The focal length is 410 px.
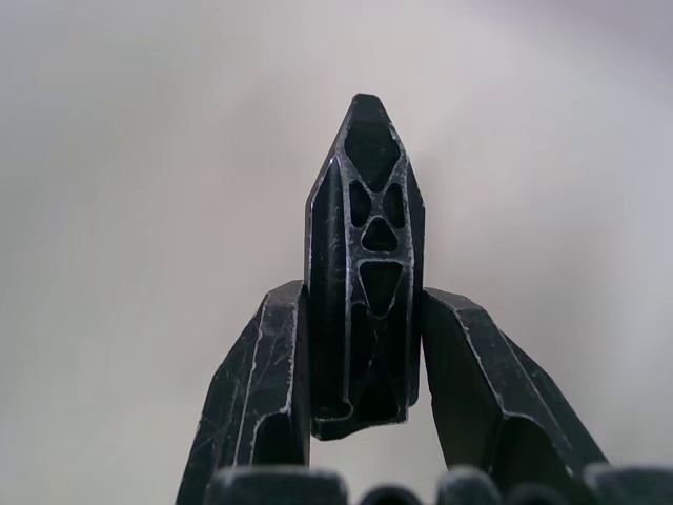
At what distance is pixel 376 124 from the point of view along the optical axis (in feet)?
0.294

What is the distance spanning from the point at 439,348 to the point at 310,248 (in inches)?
1.26

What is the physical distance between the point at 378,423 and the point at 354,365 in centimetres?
1.3

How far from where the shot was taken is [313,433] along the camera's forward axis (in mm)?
85

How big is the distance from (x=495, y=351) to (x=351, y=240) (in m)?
0.033

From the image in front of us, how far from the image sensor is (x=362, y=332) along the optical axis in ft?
0.270

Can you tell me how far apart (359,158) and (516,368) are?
5.0 centimetres

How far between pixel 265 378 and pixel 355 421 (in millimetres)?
29

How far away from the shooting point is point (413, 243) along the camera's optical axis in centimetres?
8.5

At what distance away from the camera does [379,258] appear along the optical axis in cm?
8.3

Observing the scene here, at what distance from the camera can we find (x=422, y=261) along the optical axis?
8.5 centimetres

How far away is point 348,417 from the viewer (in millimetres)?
83

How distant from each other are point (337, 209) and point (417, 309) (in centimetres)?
2.6

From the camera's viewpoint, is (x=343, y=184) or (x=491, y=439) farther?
(x=343, y=184)

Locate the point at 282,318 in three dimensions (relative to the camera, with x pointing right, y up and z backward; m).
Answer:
(-0.010, -0.012, -0.072)

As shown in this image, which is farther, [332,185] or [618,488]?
[332,185]

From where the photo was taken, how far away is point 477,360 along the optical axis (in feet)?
0.214

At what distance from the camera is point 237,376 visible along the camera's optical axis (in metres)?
0.064

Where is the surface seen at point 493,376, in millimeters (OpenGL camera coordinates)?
(24, -19, -63)

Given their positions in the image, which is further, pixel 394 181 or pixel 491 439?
pixel 394 181

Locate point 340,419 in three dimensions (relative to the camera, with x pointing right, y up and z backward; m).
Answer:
(0.001, -0.034, -0.083)
